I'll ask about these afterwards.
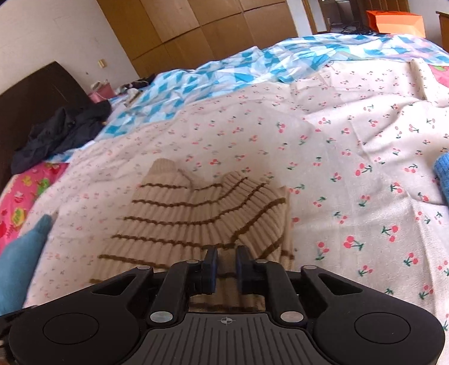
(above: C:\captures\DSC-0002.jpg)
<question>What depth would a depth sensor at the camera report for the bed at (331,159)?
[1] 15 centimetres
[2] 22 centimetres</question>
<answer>2</answer>
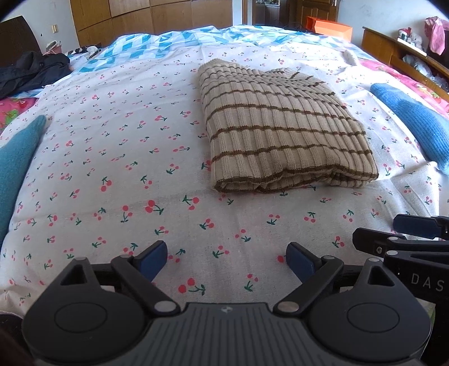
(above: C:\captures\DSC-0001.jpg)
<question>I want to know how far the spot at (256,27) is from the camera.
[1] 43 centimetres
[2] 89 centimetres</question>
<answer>2</answer>
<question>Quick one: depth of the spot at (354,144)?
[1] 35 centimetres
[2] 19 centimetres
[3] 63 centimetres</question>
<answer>2</answer>
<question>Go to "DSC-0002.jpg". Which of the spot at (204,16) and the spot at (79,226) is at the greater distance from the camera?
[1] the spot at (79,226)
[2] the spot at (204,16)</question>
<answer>2</answer>
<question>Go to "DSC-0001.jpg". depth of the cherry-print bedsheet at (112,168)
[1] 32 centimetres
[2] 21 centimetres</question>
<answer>2</answer>
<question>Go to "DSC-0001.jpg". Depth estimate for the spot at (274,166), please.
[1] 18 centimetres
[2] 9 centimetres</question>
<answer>1</answer>
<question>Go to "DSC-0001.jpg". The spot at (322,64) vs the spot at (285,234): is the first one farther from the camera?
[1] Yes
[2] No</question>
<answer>1</answer>
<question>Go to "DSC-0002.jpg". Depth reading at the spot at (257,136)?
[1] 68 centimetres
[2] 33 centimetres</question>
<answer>2</answer>
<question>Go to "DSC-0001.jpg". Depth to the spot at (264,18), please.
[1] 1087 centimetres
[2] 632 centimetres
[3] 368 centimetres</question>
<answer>3</answer>
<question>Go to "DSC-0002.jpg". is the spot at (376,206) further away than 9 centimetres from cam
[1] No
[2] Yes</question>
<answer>2</answer>
